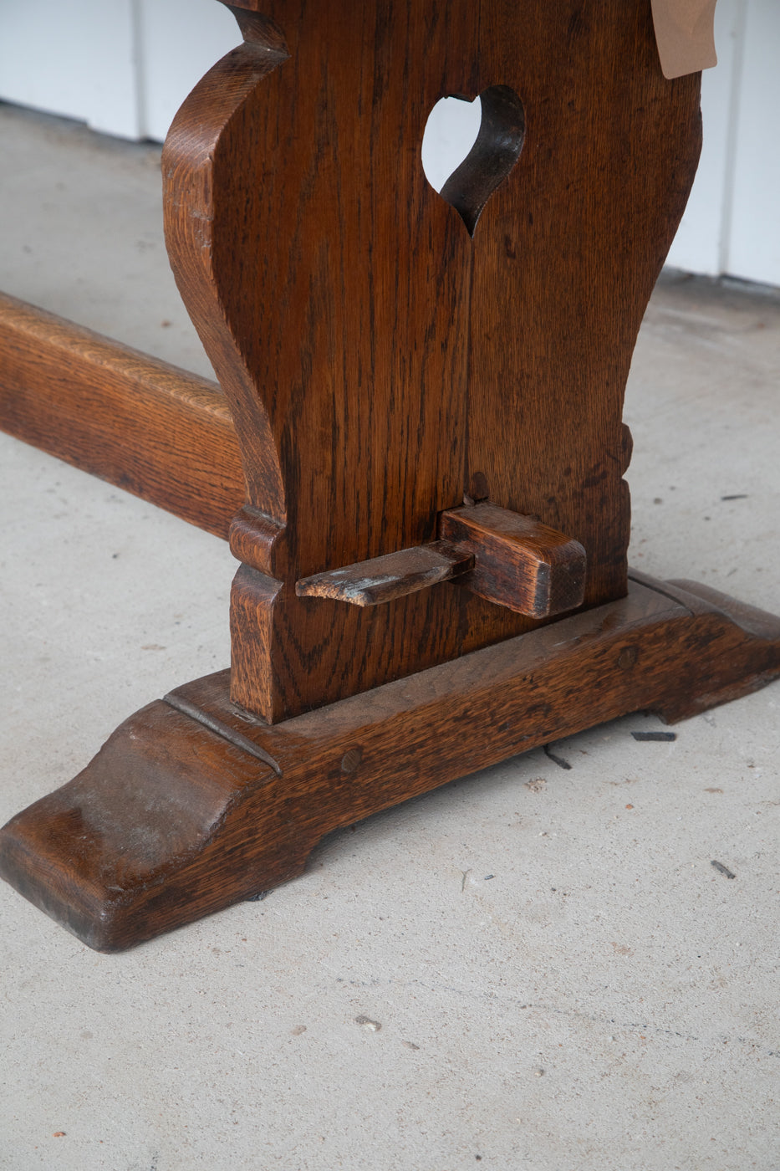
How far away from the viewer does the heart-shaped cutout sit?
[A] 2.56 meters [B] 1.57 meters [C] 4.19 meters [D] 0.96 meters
[B] 1.57 meters
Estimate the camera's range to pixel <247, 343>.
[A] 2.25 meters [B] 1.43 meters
[B] 1.43 meters
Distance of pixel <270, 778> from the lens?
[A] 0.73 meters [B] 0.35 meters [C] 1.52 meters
[C] 1.52 meters
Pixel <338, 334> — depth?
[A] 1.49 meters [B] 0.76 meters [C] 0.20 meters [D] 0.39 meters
[A] 1.49 meters
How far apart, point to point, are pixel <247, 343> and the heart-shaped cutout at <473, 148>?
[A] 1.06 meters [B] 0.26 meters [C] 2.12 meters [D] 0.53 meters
[B] 0.26 meters
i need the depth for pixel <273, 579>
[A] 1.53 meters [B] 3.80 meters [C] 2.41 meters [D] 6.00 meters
[A] 1.53 meters
